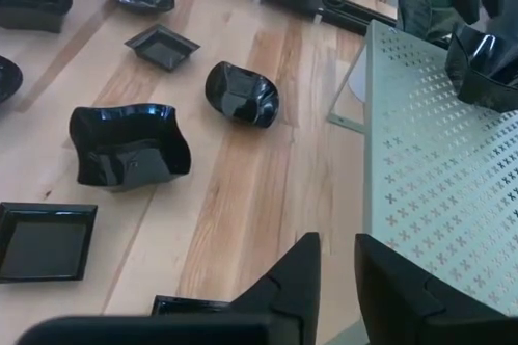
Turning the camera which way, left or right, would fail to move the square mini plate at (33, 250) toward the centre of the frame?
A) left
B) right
B
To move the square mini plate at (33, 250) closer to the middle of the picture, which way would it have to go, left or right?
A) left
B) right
B
